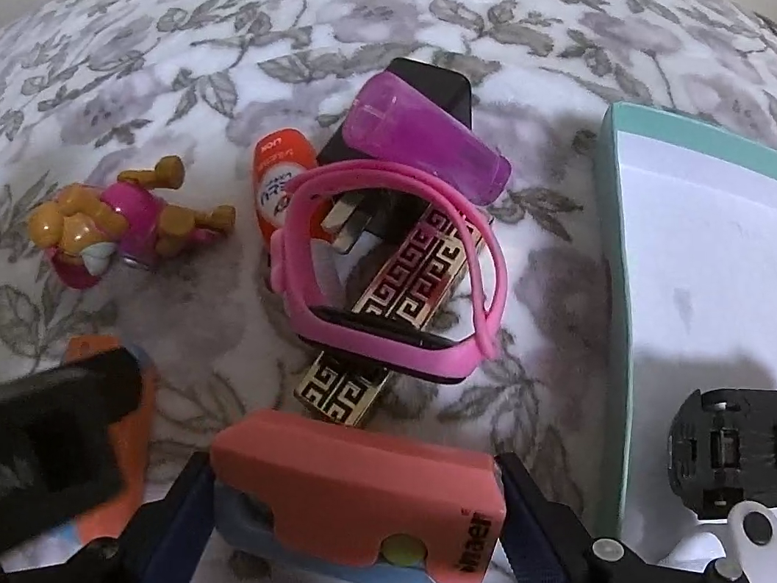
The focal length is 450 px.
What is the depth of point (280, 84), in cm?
19.5
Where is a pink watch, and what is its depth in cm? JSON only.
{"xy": [384, 342], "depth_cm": 10.5}
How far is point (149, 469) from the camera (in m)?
0.14
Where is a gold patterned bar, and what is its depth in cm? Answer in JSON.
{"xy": [420, 276], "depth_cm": 13.0}
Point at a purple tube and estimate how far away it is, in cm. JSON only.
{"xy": [392, 123], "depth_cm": 9.3}
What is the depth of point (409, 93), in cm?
9.1
